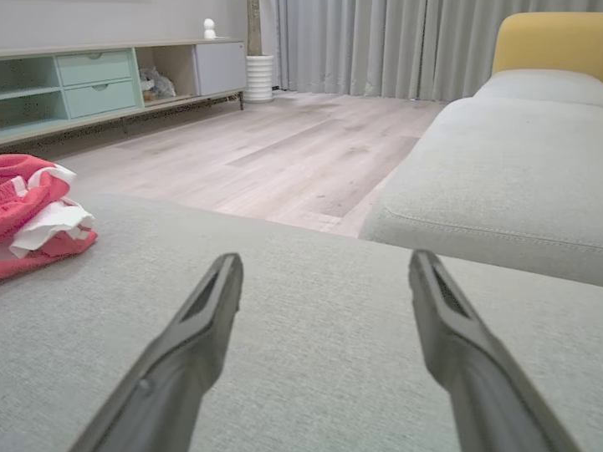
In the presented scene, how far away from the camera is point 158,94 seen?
8.639ft

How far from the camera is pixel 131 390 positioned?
0.069 meters

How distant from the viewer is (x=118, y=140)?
2332 mm

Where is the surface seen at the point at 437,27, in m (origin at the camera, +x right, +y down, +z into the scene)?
(1.096, -1.600, 3.281)

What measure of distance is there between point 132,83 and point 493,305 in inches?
92.99

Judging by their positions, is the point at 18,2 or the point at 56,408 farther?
the point at 18,2

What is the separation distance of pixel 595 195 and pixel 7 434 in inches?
26.94

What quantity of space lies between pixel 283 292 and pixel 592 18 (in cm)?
275.1

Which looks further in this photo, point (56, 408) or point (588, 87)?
point (588, 87)

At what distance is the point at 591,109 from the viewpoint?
1169 mm

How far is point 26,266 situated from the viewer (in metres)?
0.367

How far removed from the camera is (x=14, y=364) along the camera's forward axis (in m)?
0.269

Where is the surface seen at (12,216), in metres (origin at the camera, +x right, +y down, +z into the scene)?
(-0.243, -0.008, 0.353)

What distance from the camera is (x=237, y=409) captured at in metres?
0.228

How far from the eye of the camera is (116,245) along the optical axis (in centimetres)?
42.1

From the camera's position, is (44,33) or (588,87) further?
(44,33)

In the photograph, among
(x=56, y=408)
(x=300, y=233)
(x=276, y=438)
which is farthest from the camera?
(x=300, y=233)

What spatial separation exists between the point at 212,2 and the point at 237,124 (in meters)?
1.142

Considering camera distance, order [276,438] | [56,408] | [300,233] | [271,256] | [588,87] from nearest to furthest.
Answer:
[276,438] → [56,408] → [271,256] → [300,233] → [588,87]

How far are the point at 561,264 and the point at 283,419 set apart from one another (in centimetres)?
44.0

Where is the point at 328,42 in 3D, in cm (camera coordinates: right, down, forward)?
(24.3, -165.5, 372.7)

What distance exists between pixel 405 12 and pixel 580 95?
86.68 inches

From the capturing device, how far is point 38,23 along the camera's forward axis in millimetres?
2117
